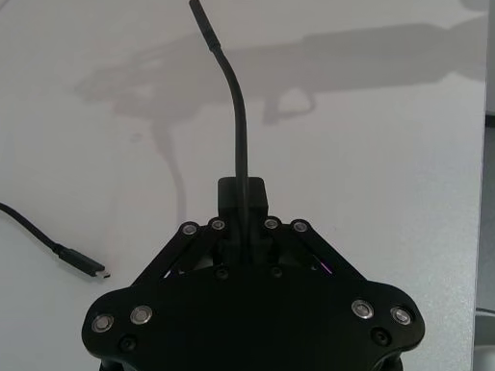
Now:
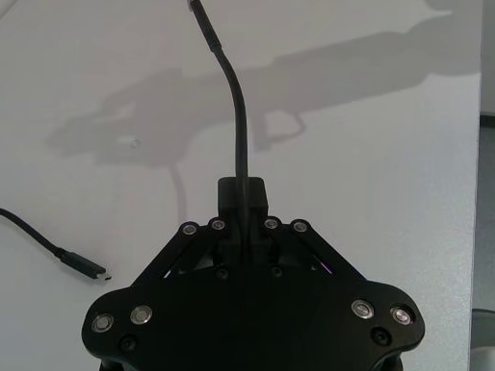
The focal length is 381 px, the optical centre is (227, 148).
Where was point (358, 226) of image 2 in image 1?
[361, 225]
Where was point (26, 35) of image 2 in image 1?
[25, 28]
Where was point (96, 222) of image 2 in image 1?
[96, 218]
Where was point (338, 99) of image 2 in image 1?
[341, 96]
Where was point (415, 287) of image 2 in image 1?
[418, 287]
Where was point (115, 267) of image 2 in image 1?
[113, 264]
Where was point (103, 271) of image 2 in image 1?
[102, 269]
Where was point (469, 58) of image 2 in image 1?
[474, 56]
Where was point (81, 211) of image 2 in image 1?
[80, 207]
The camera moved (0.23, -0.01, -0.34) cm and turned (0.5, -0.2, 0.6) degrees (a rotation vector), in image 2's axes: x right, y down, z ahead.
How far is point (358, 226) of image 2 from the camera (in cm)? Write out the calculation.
In image 1: (361, 225)
Lens distortion: small
Without the rotation = (361, 225) rotated by (-0.5, 0.2, -0.6) degrees = (364, 227)
Shift in x = 364 − 358 = 6 px, too small to triangulate
Depth by eye ≈ 24.5 cm
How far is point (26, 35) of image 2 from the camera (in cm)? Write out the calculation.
In image 1: (25, 28)
Lens distortion: small
Without the rotation = (25, 28) rotated by (-0.5, 0.2, -0.6) degrees = (26, 34)
Shift in y = 34 − 35 = -1 px, too small to triangulate
Depth by eye ≈ 45.7 cm
